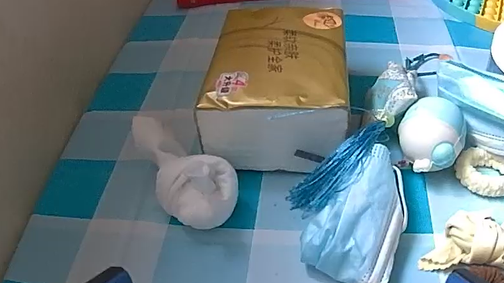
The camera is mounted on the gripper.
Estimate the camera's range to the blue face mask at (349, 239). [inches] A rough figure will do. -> 10 inches
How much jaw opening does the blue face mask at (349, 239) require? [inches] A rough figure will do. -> 2 inches
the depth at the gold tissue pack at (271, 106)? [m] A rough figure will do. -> 0.29 metres
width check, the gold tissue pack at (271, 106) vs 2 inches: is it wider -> yes
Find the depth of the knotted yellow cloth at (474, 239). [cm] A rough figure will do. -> 26 centimetres
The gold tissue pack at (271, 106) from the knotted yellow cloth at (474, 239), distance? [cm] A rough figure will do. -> 14 centimetres
